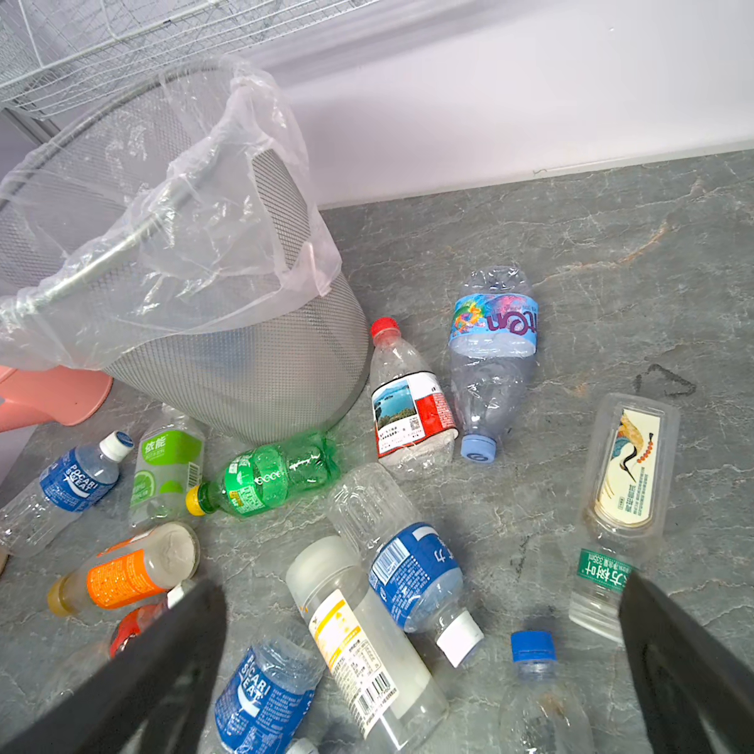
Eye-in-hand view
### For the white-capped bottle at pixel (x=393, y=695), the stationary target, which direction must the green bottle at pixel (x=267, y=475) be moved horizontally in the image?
right

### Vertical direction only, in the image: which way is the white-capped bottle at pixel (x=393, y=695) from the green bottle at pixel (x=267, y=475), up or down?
down

